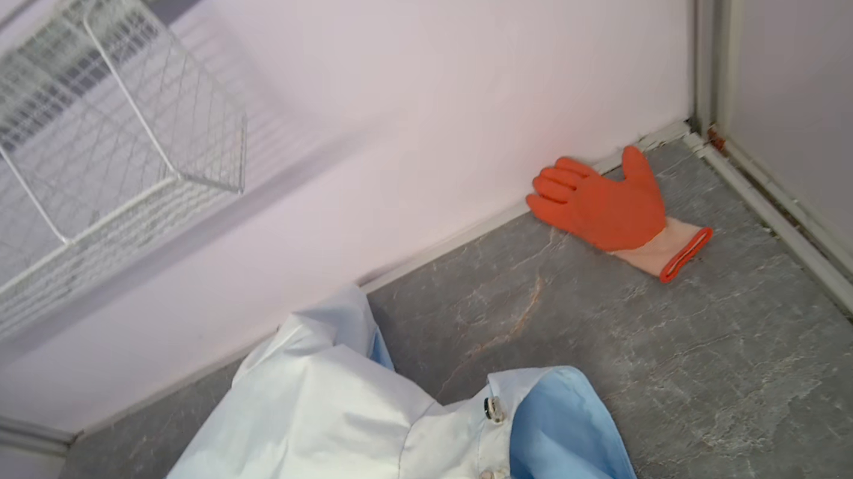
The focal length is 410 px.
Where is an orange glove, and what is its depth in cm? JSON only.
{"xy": [615, 213], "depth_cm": 45.0}
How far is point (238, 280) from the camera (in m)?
0.58
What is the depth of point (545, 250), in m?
0.49
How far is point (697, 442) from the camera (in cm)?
33.0
